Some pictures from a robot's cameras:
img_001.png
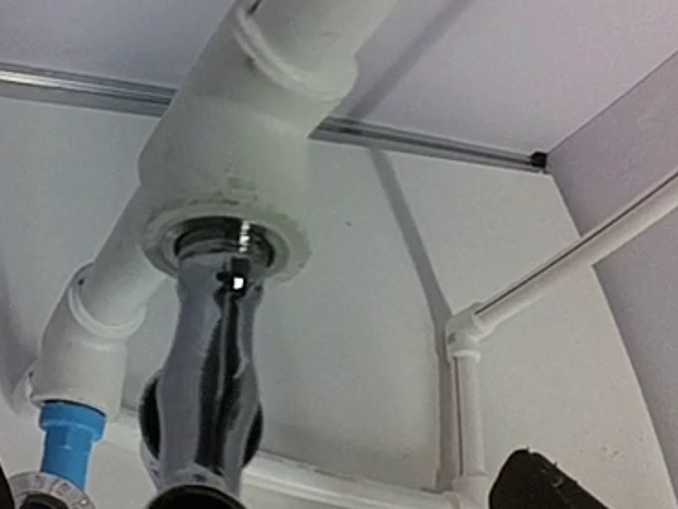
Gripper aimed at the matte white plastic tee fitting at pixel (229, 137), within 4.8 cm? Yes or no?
yes

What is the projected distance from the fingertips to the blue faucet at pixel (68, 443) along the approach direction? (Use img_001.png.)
9.4 cm

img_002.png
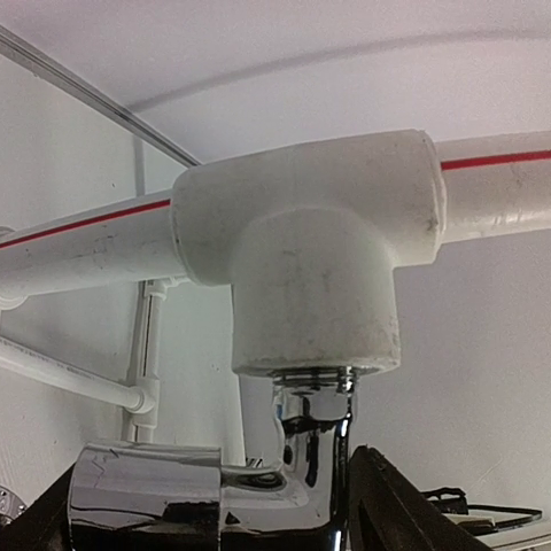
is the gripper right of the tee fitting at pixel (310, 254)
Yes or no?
no

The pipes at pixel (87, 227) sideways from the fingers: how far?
left 4.5 cm

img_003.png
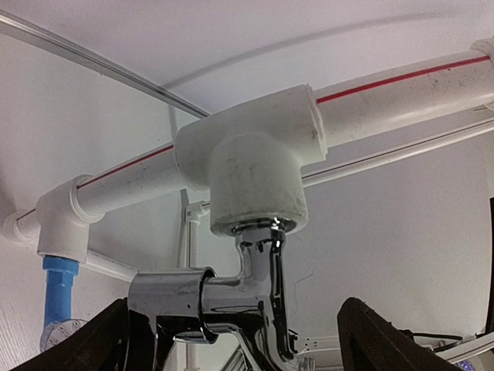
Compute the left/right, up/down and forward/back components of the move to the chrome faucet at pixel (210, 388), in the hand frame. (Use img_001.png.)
left 0.9 cm; up 0.3 cm; forward 2.2 cm

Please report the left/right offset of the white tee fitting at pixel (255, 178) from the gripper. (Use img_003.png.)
right 0.5 cm

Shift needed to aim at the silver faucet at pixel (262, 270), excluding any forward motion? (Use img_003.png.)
right 0.8 cm; up 1.8 cm

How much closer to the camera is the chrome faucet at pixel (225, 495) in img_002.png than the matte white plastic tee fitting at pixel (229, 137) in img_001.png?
6.9 cm

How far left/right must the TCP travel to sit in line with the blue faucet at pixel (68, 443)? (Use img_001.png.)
left 7.6 cm

